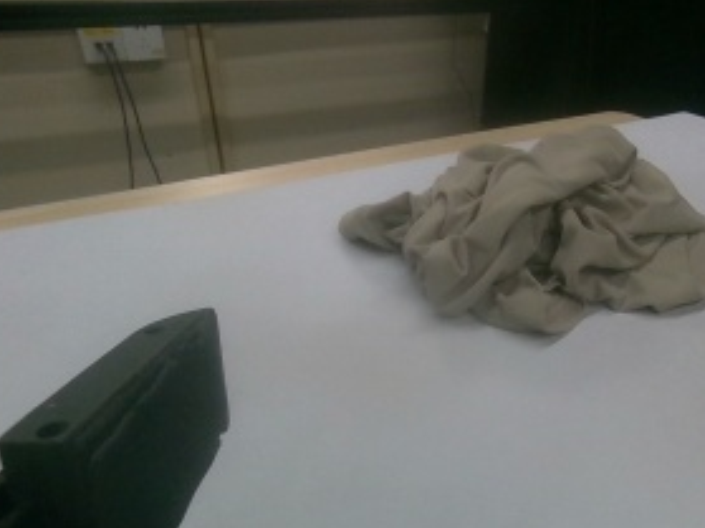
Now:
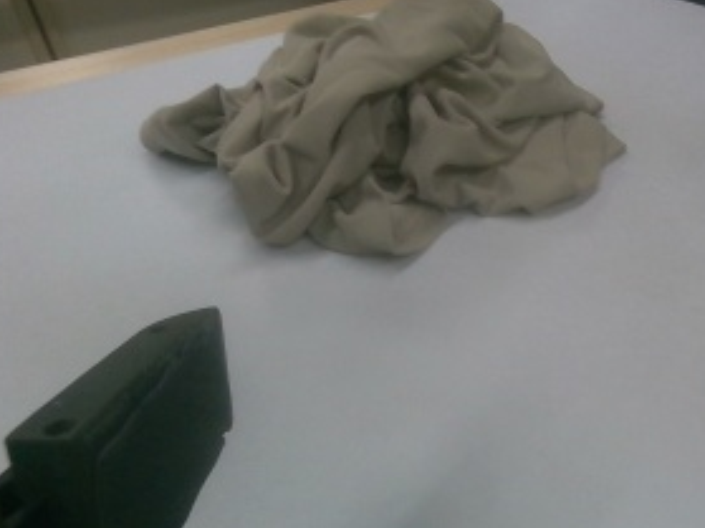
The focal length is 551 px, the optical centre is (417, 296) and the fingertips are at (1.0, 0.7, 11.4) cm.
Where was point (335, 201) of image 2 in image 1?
[496, 286]
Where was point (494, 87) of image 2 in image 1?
[629, 207]
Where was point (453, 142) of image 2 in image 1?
[596, 248]
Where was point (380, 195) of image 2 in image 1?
[534, 284]
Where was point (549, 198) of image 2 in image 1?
[675, 300]
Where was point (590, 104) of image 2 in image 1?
out of view
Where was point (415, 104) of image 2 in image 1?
[566, 216]
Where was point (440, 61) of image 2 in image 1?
[587, 185]
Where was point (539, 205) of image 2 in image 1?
[666, 306]
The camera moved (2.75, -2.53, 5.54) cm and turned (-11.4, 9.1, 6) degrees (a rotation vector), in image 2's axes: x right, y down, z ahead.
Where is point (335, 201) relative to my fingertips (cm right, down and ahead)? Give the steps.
Same point in image 1: (496, 286)
Lens distortion: small
Without the rotation = (496, 286) rotated by (11.4, -9.1, -6) degrees = (401, 171)
Parallax in x = 401 - 335 = 66 px
Pixels from centre = 401 - 417 = -16 px
Depth = (focal length * move right - pixels from centre * move ahead) / parallax = (551 * 2.75 - (-16) * 5.54) / 66 = (1515.25 - (-88.64)) / 66 = 1603.89 / 66 = 24.3 cm
Right of the camera = (x - centre x) * depth / focal length = (335 - 417) * 24.3 / 551 = -3.6 cm
Down from the camera = (y - centre y) * depth / focal length = (201 - 296) * 24.3 / 551 = -4.2 cm
Offset = (right, down, depth) - fingertips = (-3.6, -4.2, 24.3) - (1.0, 0.7, 11.4) = (-4.6, -4.9, 12.9) cm
Between the fingers? no
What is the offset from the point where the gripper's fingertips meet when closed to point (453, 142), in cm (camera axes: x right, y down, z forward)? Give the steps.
Same point in image 1: (596, 248)
Lens distortion: small
Without the rotation = (596, 248) rotated by (11.4, -9.1, -6) degrees = (497, 124)
Parallax in x = 497 - 453 = 44 px
Pixels from centre = 497 - 417 = 80 px
Depth = (focal length * move right - pixels from centre * move ahead) / parallax = (551 * 2.75 - 80 * 5.54) / 44 = (1515.25 - 443.2) / 44 = 1072.05 / 44 = 24.4 cm
Right of the camera = (x - centre x) * depth / focal length = (453 - 417) * 24.4 / 551 = 1.6 cm
Down from the camera = (y - centre y) * depth / focal length = (142 - 296) * 24.4 / 551 = -6.8 cm
Offset = (right, down, depth) - fingertips = (1.6, -6.8, 24.4) - (1.0, 0.7, 11.4) = (0.6, -7.5, 13.0) cm
Between the fingers? no
